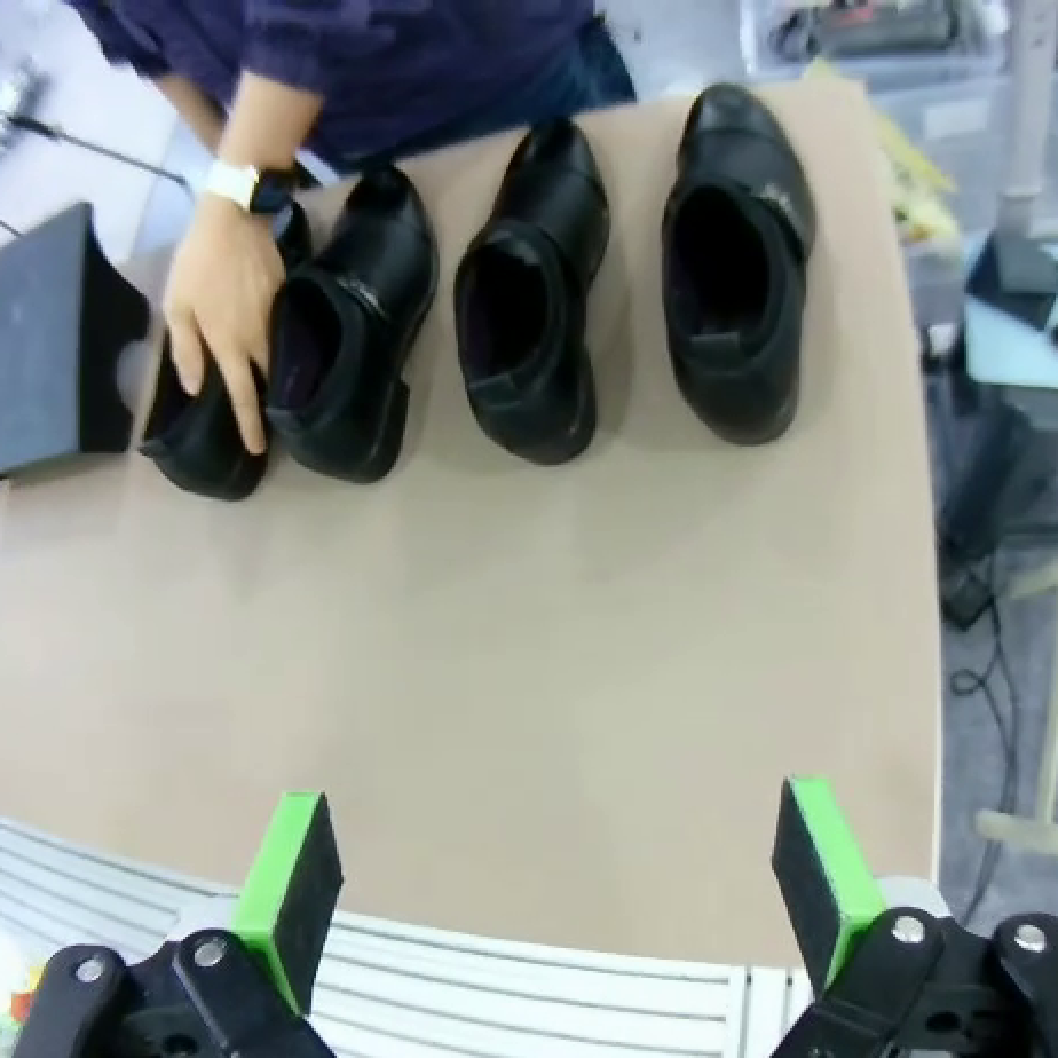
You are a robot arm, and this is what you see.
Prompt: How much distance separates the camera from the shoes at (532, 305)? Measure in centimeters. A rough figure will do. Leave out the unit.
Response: 50

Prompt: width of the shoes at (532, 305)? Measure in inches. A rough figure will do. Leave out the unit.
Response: 3

